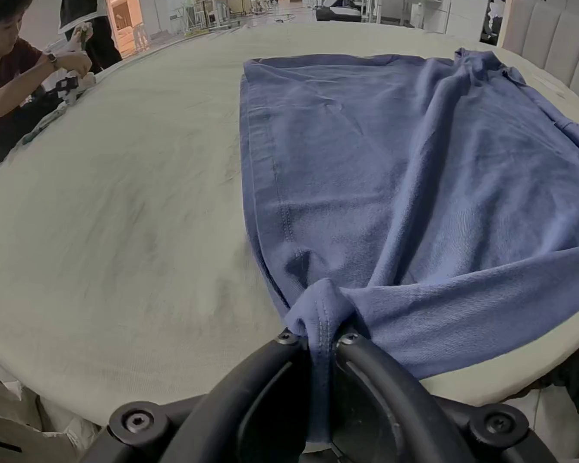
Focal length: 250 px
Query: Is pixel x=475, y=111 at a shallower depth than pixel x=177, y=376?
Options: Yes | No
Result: No
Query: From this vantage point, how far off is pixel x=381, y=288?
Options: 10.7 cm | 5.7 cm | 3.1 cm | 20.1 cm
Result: 10.7 cm
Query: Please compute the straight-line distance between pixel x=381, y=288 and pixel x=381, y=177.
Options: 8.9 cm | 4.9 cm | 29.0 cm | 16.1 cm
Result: 8.9 cm
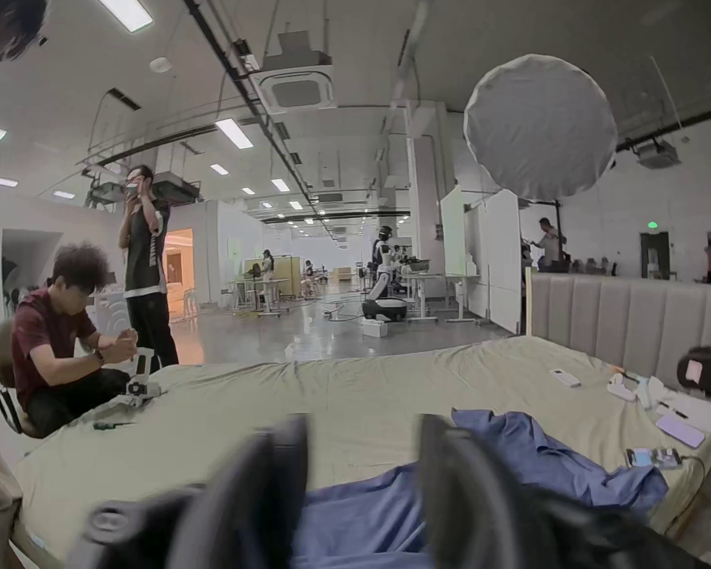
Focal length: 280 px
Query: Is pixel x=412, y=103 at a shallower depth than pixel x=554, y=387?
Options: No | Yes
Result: No
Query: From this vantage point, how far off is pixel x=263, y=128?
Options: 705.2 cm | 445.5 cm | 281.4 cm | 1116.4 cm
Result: 445.5 cm
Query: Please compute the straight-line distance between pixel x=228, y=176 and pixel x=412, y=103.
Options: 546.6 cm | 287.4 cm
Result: 546.6 cm
